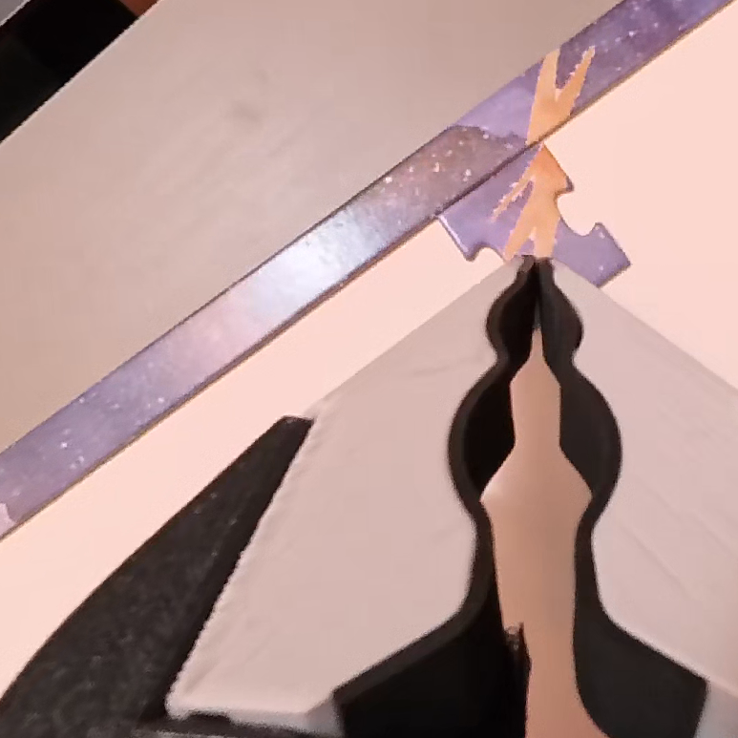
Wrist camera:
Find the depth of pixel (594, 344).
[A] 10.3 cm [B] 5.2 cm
[A]
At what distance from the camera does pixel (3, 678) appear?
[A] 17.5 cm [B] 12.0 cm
[A]
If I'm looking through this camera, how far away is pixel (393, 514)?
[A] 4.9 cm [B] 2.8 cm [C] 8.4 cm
[C]
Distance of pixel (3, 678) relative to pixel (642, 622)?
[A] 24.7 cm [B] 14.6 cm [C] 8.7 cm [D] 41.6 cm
[B]
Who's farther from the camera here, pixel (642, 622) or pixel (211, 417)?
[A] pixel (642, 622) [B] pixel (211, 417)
[B]
